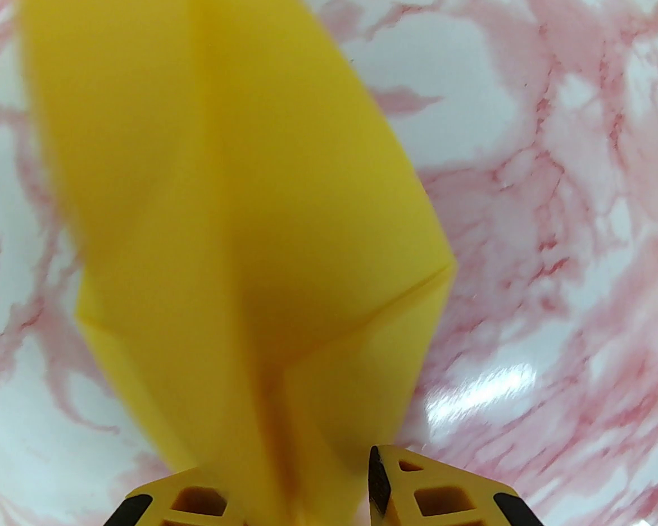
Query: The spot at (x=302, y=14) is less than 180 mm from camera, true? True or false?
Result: true
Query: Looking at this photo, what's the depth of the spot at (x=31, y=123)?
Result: 82 mm
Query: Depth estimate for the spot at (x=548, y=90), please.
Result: 86 mm
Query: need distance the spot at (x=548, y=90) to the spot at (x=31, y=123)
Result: 155 mm
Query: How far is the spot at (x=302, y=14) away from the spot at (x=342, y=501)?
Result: 133 mm
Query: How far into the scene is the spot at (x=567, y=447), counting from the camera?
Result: 98 mm
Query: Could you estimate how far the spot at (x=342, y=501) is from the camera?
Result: 92 mm
